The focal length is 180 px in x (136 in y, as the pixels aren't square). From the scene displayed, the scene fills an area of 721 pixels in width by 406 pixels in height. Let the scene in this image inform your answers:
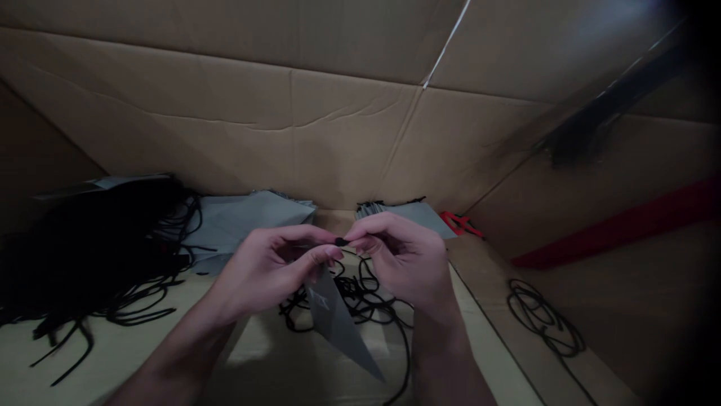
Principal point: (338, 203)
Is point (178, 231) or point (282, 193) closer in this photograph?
point (178, 231)

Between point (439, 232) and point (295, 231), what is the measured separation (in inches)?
16.74

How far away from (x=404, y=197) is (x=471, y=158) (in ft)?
0.737

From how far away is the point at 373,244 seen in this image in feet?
0.567

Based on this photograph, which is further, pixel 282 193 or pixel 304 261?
pixel 282 193

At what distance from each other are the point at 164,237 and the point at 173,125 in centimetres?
30.8

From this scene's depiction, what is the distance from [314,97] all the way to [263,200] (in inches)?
13.24

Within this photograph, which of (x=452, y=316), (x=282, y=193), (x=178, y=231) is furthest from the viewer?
(x=282, y=193)

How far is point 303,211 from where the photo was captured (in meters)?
0.464

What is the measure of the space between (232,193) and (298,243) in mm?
444

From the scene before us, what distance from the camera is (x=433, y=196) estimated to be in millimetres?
600

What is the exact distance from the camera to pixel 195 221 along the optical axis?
418 mm

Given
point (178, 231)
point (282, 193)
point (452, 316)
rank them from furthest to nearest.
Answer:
point (282, 193), point (178, 231), point (452, 316)

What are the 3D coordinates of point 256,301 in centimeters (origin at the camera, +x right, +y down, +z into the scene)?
(-6.4, 10.2, 14.0)

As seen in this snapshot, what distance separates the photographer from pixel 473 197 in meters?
0.612

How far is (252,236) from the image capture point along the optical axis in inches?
6.15

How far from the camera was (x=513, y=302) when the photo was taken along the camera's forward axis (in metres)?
0.414

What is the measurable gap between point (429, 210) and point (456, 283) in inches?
10.32

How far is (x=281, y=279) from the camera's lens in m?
0.147

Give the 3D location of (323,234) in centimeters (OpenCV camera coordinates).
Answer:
(-1.5, 4.3, 18.4)

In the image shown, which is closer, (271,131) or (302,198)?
(271,131)

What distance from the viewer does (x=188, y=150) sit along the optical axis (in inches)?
16.45

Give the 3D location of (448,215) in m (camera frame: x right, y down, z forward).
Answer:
(0.403, 0.058, 0.655)
